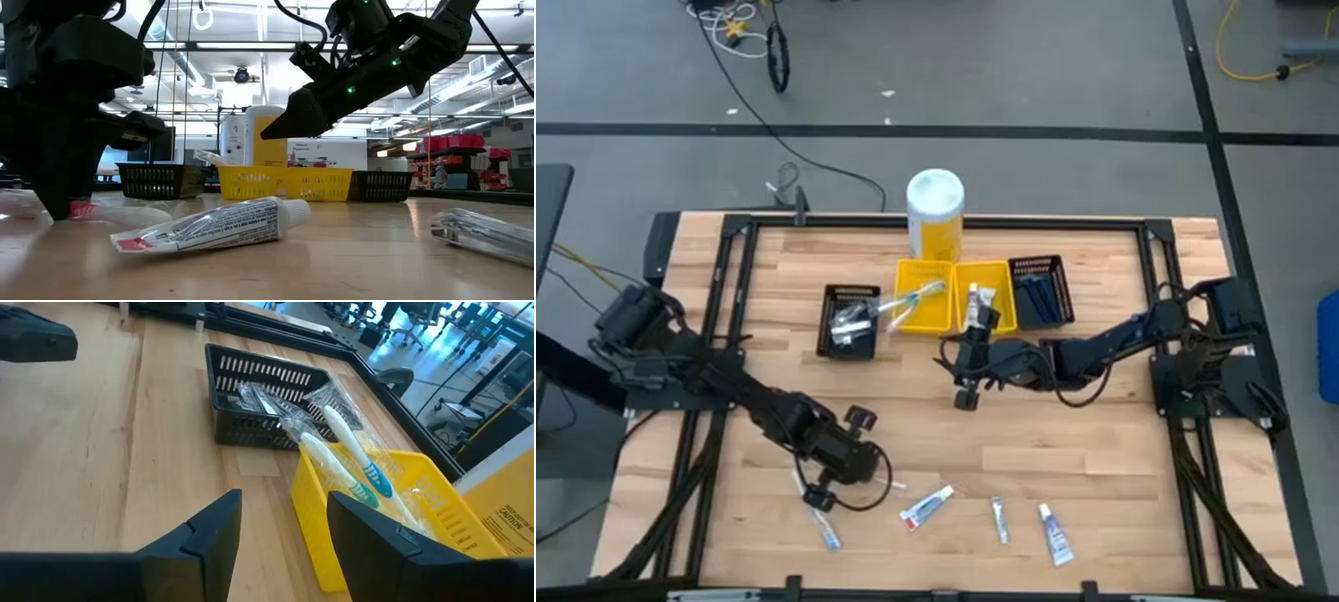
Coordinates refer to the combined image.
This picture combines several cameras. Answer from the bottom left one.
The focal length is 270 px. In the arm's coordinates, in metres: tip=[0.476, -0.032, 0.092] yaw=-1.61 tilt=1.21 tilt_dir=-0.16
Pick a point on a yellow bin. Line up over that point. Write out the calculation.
Yellow bin: pixel (314, 520)
Spot straight below the gripper: (229, 592)
Error right in the image ~ 0.051 m
Error up in the image ~ 0.045 m
Image right, in the arm's axes = (cos(yaw), sin(yaw)) = (cos(-1.61), sin(-1.61)) = (-0.039, -0.999)
Image up, in the arm's axes = (-sin(yaw), cos(yaw)) = (0.999, -0.039)
Move = error right * image right + error up * image up = 0.051 * (-0.039, -0.999) + 0.045 * (0.999, -0.039) = (0.043, -0.053) m
Goal = tip + move = (0.476, -0.032) + (0.043, -0.053) = (0.519, -0.085) m
Length of the move = sqrt(0.043**2 + (-0.053)**2) = 0.068 m
Already lined up (within 0.02 m)? 0.068 >= 0.02, so no
